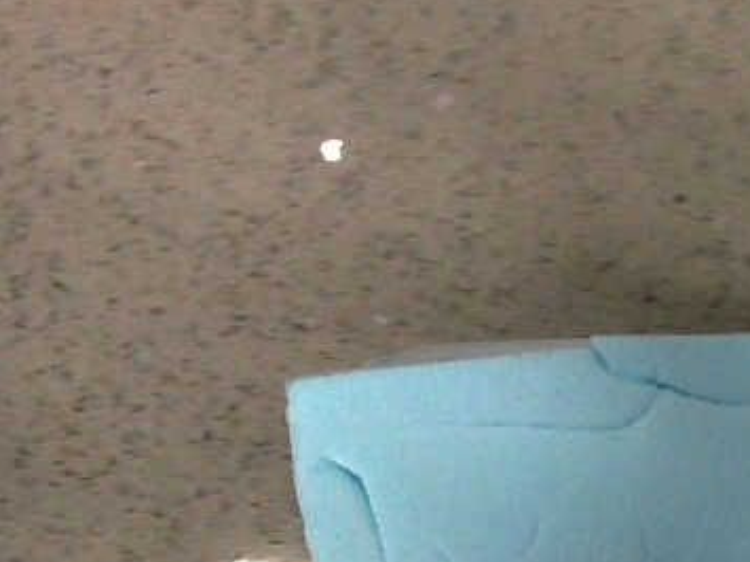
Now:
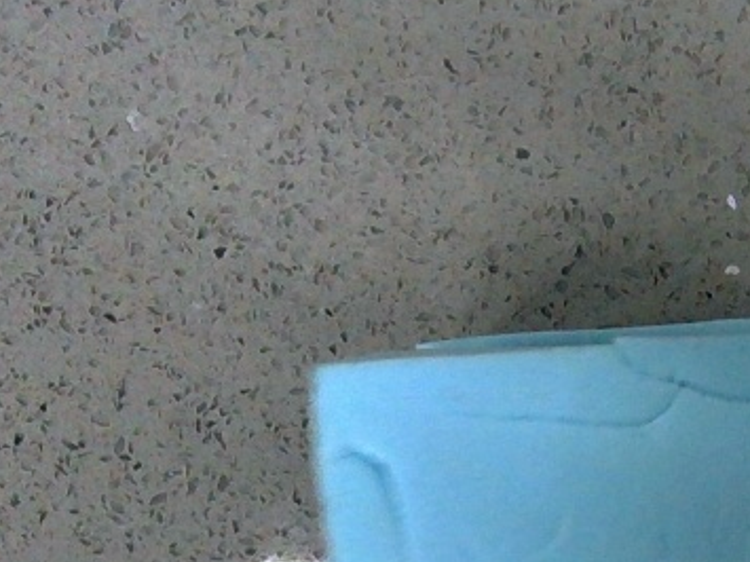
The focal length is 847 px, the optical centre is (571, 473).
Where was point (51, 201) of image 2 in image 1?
[250, 218]
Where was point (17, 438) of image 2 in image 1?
[207, 435]
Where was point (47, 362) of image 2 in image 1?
[238, 366]
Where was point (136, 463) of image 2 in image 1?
hidden
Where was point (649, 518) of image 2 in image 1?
moved
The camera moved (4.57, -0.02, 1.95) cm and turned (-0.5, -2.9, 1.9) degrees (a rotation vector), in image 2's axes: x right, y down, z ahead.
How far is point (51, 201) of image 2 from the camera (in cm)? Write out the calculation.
In image 1: (250, 218)
Lens distortion: small
Without the rotation = (250, 218) rotated by (0.5, 2.9, -1.9) degrees = (289, 224)
Disparity in x = 289 − 51 = 238 px
Pixels from centre = 289 − 571 = -282 px
Depth = (focal length × move right − pixels from centre × move ahead) ÷ disparity = (847 × 4.57 − (-282) × 1.95) ÷ 238 = (3870.79 − (-549.9)) ÷ 238 = 4420.69 ÷ 238 = 18.6 cm
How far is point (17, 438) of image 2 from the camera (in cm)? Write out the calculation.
In image 1: (207, 435)
Lens distortion: small
Without the rotation = (207, 435) rotated by (0.5, 2.9, -1.9) degrees = (255, 440)
Disparity in x = 255 − 17 = 238 px
Pixels from centre = 255 − 571 = -316 px
Depth = (focal length × move right − pixels from centre × move ahead) ÷ disparity = (847 × 4.57 − (-316) × 1.95) ÷ 238 = (3870.79 − (-616.2)) ÷ 238 = 4486.99 ÷ 238 = 18.9 cm
